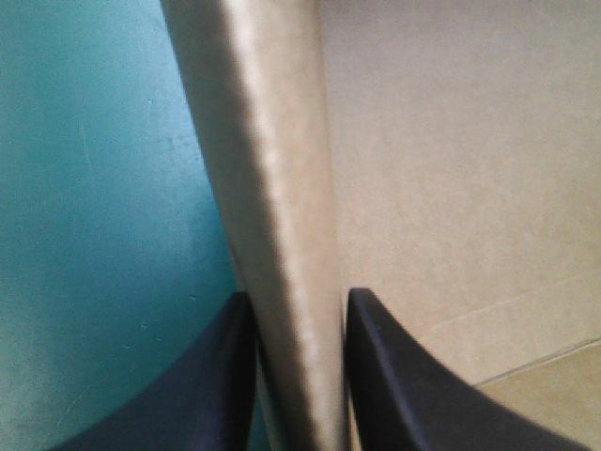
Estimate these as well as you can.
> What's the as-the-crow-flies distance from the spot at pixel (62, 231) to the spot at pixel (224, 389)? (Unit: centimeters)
22.2
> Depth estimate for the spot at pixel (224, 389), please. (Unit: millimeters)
76
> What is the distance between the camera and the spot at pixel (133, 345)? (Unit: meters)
0.261
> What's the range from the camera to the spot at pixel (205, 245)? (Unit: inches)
10.9
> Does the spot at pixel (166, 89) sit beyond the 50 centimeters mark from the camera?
Nope
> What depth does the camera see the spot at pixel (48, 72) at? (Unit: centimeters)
27.3
